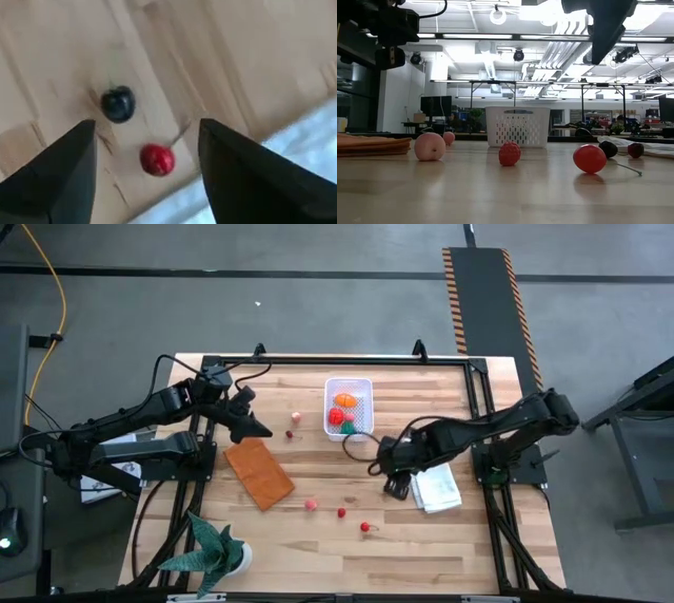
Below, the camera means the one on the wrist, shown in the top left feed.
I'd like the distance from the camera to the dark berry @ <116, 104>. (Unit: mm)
The depth is 240 mm.
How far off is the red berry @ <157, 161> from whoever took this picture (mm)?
Somewhere near 244 mm.
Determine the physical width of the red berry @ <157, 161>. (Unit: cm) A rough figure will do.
I'd estimate 2 cm.
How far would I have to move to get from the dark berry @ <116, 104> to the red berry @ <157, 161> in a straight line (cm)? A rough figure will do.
Close to 5 cm.
